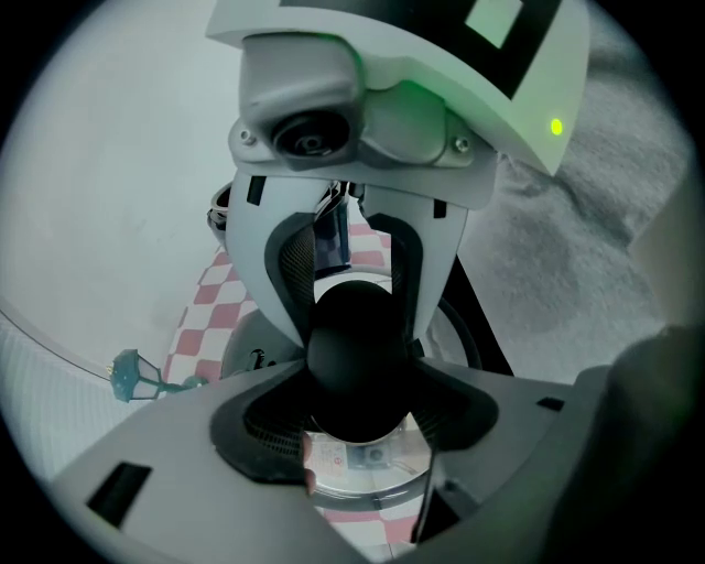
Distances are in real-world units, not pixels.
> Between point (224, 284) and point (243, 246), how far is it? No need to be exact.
16 inches.
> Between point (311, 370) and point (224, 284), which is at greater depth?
Point (224, 284).
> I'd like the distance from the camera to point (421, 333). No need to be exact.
4 inches.
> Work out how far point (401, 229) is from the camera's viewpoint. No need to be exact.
3 inches.
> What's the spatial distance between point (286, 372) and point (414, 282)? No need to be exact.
3 inches.
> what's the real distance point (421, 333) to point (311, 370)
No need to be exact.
3 inches.
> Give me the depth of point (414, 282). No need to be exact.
4 inches.
